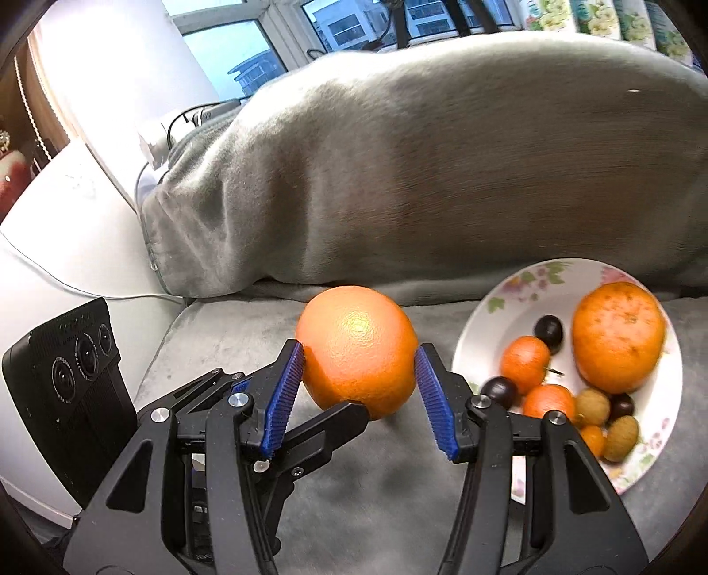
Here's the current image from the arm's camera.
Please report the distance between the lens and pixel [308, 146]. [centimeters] Roughly 16.4 centimeters.
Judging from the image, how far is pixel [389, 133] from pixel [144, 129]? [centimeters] Roughly 28.8 centimeters.
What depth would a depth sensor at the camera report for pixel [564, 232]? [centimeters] Roughly 14.5 centimeters.
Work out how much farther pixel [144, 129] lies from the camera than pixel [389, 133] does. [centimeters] Roughly 7.6 centimeters.
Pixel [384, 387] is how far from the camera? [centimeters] Roughly 11.0 centimeters.
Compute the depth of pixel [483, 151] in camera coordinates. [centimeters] Roughly 12.3 centimeters.
